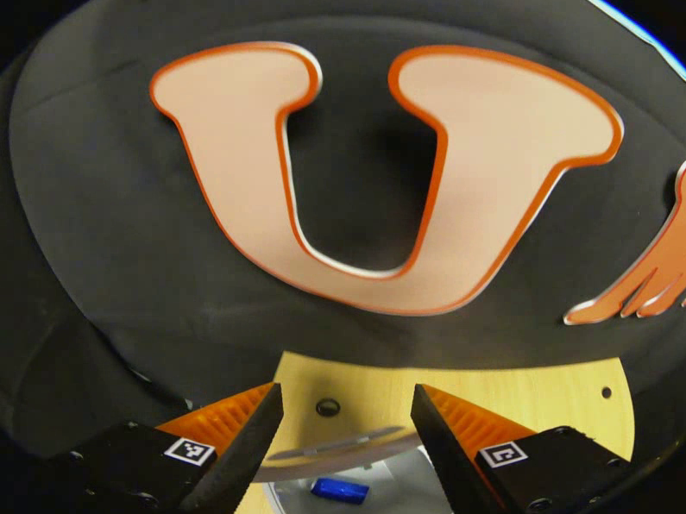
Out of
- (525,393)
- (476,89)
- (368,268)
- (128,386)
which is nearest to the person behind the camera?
(476,89)

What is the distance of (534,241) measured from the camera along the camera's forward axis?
0.22 m

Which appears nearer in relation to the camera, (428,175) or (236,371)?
(428,175)

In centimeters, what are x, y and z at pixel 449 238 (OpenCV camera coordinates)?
(8.8, -1.7, 21.5)

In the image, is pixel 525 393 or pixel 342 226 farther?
pixel 525 393

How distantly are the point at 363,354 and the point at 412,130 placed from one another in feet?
1.51

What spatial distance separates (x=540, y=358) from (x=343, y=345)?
1.446 feet

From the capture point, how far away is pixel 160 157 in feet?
0.73

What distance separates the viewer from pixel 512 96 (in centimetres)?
11.5

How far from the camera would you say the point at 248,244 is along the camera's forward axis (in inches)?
11.34

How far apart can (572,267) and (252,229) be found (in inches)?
14.22

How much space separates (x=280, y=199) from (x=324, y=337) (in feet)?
1.01

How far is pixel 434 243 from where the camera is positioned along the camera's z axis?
0.736ft

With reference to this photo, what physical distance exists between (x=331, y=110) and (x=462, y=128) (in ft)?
0.29

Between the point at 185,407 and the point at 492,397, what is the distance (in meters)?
0.91

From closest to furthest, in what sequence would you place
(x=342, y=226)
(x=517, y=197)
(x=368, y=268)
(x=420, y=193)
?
1. (x=517, y=197)
2. (x=420, y=193)
3. (x=342, y=226)
4. (x=368, y=268)

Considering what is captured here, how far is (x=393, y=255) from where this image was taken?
10.32 inches

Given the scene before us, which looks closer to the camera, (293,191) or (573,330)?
(293,191)

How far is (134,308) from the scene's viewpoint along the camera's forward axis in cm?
36.9

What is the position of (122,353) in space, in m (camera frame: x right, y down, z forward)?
(-0.483, 0.238, 0.429)

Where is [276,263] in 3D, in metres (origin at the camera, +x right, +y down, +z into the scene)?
(-0.075, 0.008, 0.306)

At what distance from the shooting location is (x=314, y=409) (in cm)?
58.3

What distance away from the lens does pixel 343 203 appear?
0.23 m
